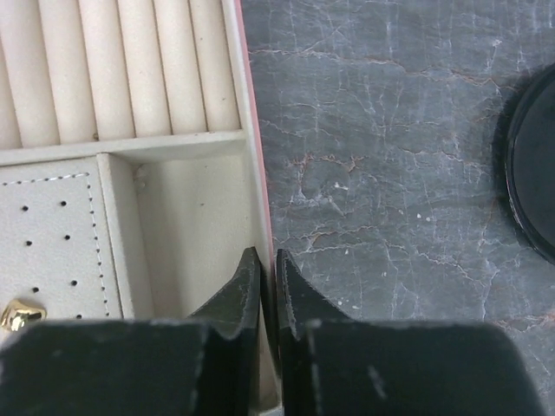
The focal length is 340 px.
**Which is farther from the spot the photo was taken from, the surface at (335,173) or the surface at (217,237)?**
The surface at (335,173)

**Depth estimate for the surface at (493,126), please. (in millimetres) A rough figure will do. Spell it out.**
Two hundred thirty-three millimetres

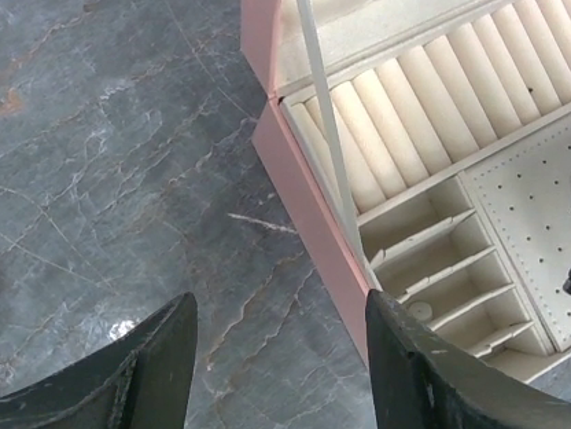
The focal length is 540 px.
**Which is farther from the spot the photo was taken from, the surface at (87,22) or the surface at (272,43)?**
The surface at (87,22)

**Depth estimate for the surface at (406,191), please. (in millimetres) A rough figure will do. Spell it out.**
Two hundred forty-nine millimetres

